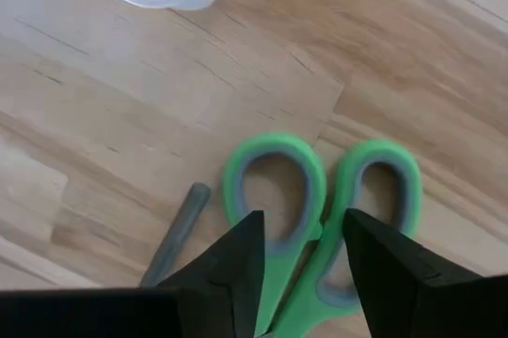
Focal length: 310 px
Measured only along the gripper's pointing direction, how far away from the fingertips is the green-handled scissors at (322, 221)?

Estimated 1.1 cm.

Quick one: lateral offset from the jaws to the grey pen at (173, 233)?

It comes to 5.3 cm left.

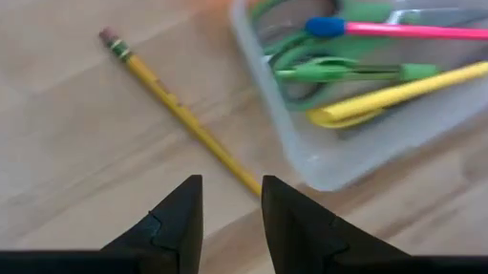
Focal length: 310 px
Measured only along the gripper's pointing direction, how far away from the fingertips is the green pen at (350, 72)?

Estimated 10.3 cm.

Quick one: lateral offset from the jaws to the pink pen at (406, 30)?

It comes to 11.7 cm right.

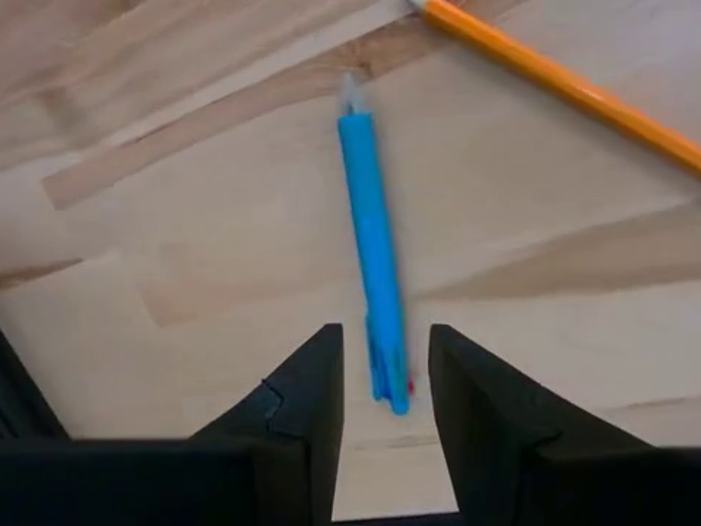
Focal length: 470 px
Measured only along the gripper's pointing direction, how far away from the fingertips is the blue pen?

Estimated 8.6 cm.

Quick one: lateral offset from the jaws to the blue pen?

It comes to 0.1 cm left.

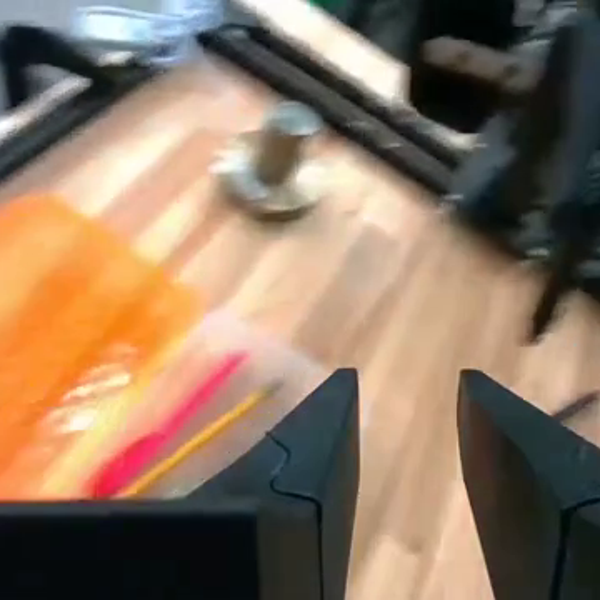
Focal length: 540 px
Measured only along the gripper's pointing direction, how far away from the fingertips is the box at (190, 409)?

Estimated 21.8 cm.

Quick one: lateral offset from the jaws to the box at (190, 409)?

It comes to 12.9 cm left.

